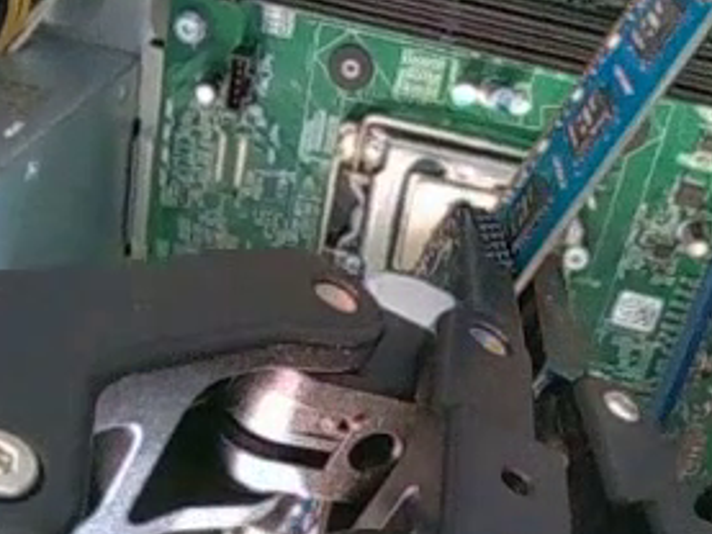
Report the depth value at the ram at pixel (631, 73).
Answer:
151 millimetres
In terms of distance from the camera, does pixel (70, 455) exceed pixel (456, 335)? (yes/no)
Answer:
no
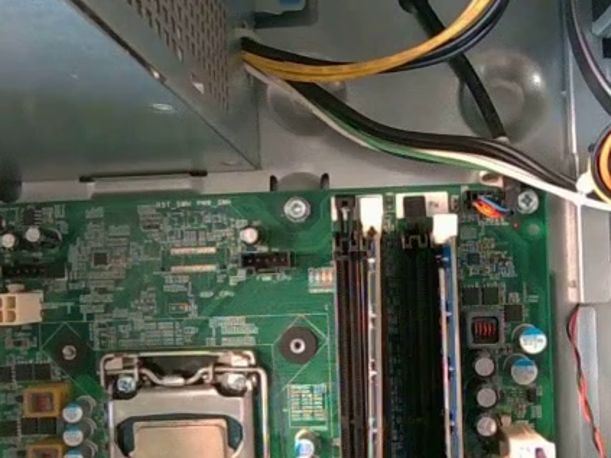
Report the depth value at pixel (536, 356).
Answer:
170 millimetres
In terms of distance from the camera, does the glossy green motherboard at pixel (145, 250) exceed the silvery perforated sheet-metal power-supply box at pixel (44, 35)? (yes/no)
Answer:
yes
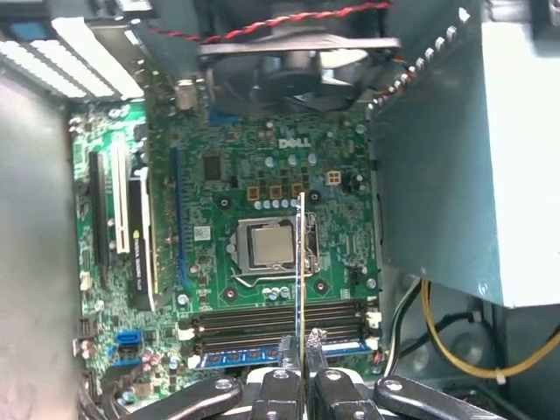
Report the depth value at the CPU socket at pixel (262, 244).
Answer:
283 millimetres
In terms of distance from the camera, does pixel (124, 342) exceed pixel (314, 38)? (yes/no)
Answer:
yes
